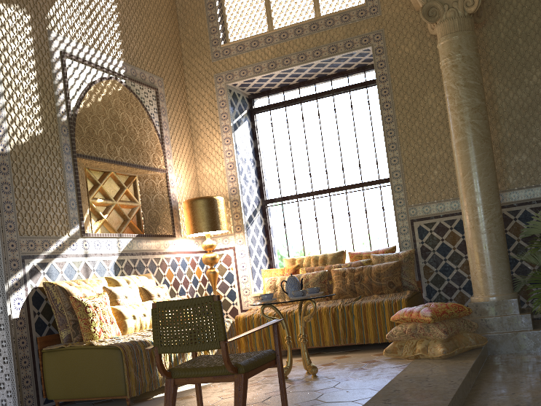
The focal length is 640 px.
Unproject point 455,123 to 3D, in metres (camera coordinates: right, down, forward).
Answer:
(2.76, -1.18, 9.71)

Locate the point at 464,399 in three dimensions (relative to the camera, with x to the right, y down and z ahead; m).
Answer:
(1.94, 1.97, 6.33)

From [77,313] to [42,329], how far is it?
627 millimetres

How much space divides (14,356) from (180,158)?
533 centimetres

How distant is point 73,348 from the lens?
7643 millimetres

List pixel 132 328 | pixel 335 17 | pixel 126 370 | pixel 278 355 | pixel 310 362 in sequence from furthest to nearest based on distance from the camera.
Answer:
1. pixel 335 17
2. pixel 132 328
3. pixel 310 362
4. pixel 126 370
5. pixel 278 355

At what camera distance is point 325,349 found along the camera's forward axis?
1044 cm

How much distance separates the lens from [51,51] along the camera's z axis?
9170 millimetres

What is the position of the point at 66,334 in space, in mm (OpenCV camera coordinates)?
(-2551, 1649, 7998)

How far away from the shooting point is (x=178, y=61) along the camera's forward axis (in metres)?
12.5

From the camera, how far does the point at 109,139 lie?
10.0m

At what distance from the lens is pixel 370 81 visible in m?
12.2

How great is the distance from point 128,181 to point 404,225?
466 cm

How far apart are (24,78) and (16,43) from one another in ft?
1.49

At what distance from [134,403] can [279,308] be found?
137 inches

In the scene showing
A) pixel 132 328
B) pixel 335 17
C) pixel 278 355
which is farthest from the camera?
pixel 335 17

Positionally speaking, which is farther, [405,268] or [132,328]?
[405,268]

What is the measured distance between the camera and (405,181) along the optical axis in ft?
35.5

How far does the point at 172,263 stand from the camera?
11.1m

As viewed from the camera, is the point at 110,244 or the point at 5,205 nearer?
the point at 5,205

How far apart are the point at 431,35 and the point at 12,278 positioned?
7472 mm

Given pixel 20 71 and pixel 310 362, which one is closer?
pixel 310 362

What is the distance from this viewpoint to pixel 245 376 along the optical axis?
16.3 feet
